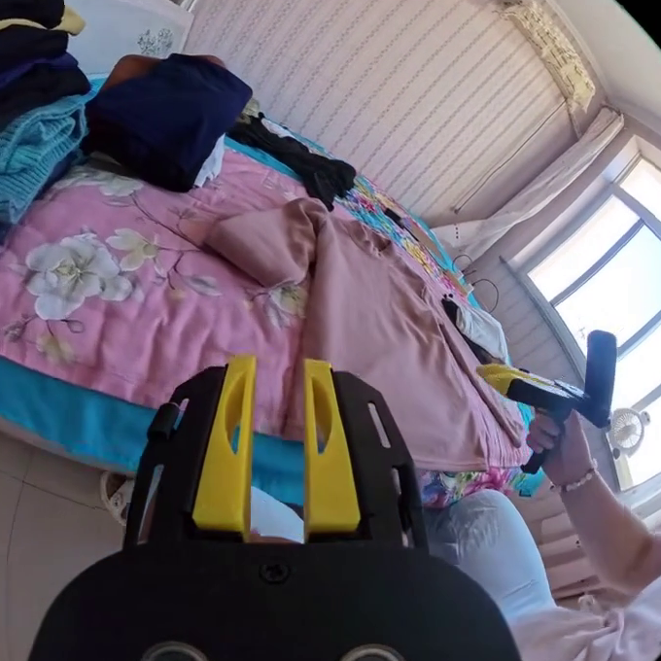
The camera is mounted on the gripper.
The photo places the spot at (x=221, y=271) at a depth of 387 millimeters.
From the spot at (x=116, y=400) to the spot at (x=413, y=236) it is 1704 millimeters.
Of the spot at (x=442, y=312) and the spot at (x=225, y=495), the more distant from the viewpoint is the spot at (x=442, y=312).
The spot at (x=470, y=208) is at a depth of 2353 millimeters.
From the camera's viewpoint, the closer of the spot at (x=116, y=400) and the spot at (x=140, y=320) is the spot at (x=116, y=400).
